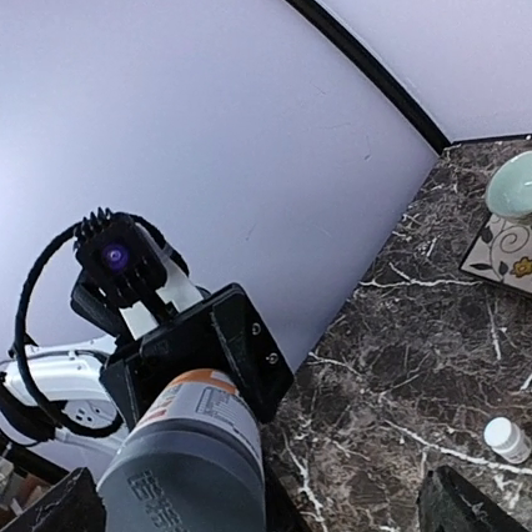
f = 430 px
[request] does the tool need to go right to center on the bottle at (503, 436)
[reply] yes
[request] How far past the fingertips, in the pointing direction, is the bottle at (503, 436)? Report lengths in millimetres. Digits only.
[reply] 176
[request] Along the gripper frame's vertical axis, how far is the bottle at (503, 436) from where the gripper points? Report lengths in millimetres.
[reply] down by 187
